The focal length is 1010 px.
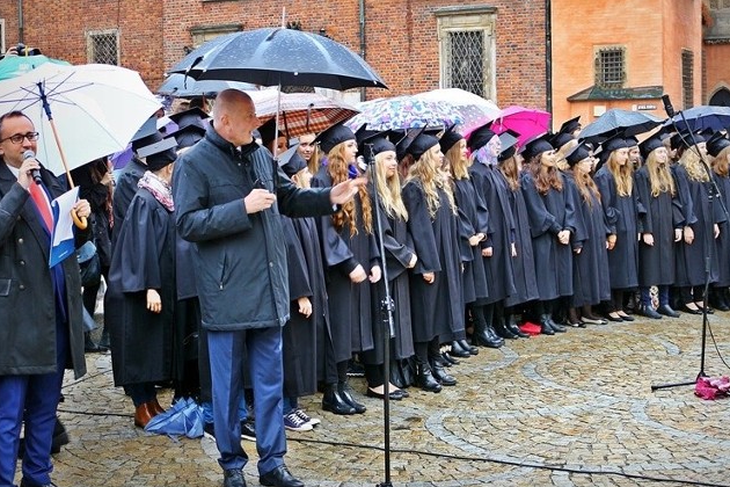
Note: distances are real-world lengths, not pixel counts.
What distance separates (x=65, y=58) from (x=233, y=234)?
2729 cm

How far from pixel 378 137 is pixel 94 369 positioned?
3.68 m

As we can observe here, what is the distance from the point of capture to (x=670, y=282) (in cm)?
1331

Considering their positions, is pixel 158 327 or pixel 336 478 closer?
pixel 336 478

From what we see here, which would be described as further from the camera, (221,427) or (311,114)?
(311,114)

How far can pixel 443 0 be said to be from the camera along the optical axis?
26.2 meters

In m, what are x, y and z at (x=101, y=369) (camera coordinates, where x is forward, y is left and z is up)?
(10.03, 2.59, -1.23)

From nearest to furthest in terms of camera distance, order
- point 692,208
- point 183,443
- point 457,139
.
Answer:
point 183,443
point 457,139
point 692,208

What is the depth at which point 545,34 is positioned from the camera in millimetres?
25082

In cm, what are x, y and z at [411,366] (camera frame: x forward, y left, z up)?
(936, -43, -114)

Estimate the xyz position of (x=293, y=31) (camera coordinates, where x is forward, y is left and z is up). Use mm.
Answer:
(6049, 427, 1268)

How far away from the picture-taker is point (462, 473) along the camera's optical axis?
6585 mm

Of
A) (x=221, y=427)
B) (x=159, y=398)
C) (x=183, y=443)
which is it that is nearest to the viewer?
(x=221, y=427)

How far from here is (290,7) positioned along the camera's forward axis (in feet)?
90.3

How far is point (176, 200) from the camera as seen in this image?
19.9 ft

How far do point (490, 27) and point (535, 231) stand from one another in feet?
47.6

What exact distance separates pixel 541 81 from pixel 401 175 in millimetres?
16061

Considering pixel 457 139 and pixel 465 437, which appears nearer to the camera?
pixel 465 437

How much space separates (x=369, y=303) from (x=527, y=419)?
1.75m

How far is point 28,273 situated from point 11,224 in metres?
0.37

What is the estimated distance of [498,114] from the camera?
13.1 metres

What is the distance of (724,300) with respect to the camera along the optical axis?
13917 millimetres

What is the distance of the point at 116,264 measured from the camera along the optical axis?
7.61 meters
